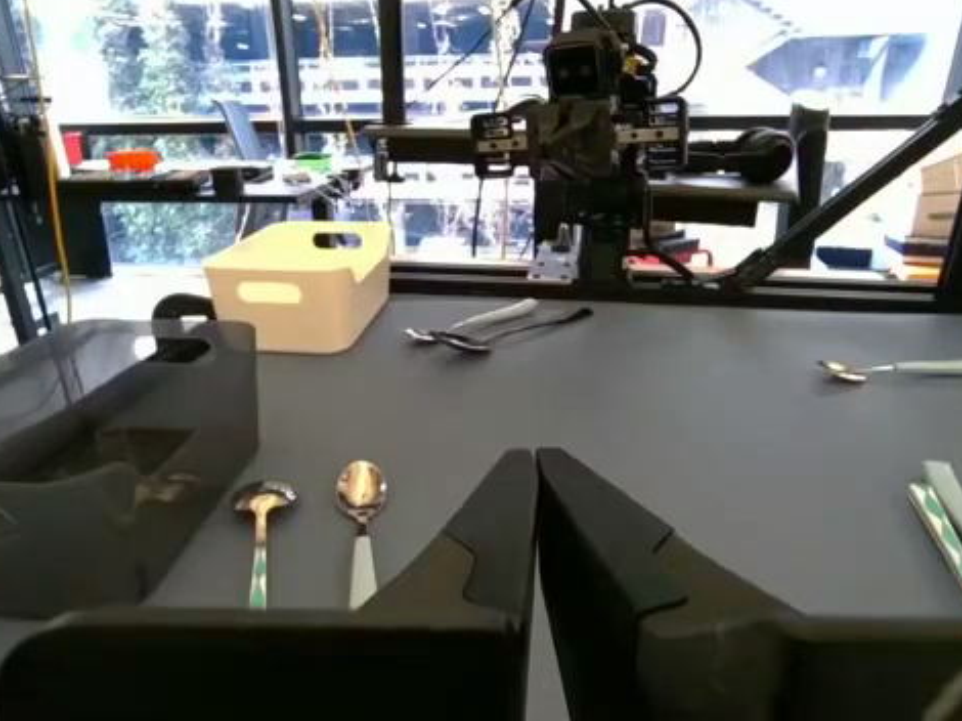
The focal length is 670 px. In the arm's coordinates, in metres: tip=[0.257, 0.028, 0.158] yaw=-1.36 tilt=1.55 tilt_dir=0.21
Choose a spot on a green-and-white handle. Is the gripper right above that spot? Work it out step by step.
Green-and-white handle: at (924, 496)
Where the gripper would land: below the image
Error right in the image ≈ 0.253 m
Error up in the image ≈ 0.231 m
Image right, in the arm's axes = (cos(yaw), sin(yaw)) = (cos(-1.36), sin(-1.36)) = (0.209, -0.978)
Image up, in the arm's axes = (-sin(yaw), cos(yaw)) = (0.978, 0.209)
Move = error right × image right + error up × image up = 0.253 × (0.209, -0.978) + 0.231 × (0.978, 0.209) = (0.279, -0.199) m
Goal = tip + move = (0.257, 0.028) + (0.279, -0.199) = (0.536, -0.171) m
Length of the move = √(0.279² + (-0.199)²) = 0.343 m
Lined up (within 0.02 m)? 0.343 ≥ 0.02, so no
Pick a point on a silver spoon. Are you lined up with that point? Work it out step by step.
Silver spoon: at (361, 486)
Where the gripper would land: below the image
Error right in the image ≈ -0.073 m
Error up in the image ≈ 0.237 m
Image right, in the arm's axes = (cos(yaw), sin(yaw)) = (cos(-1.36), sin(-1.36)) = (0.209, -0.978)
Image up, in the arm's axes = (-sin(yaw), cos(yaw)) = (0.978, 0.209)
Move = error right × image right + error up × image up = -0.073 × (0.209, -0.978) + 0.237 × (0.978, 0.209) = (0.217, 0.121) m
Goal = tip + move = (0.257, 0.028) + (0.217, 0.121) = (0.474, 0.149) m
Length of the move = √(0.217² + 0.121²) = 0.248 m
Lined up (within 0.02 m)? 0.248 ≥ 0.02, so no
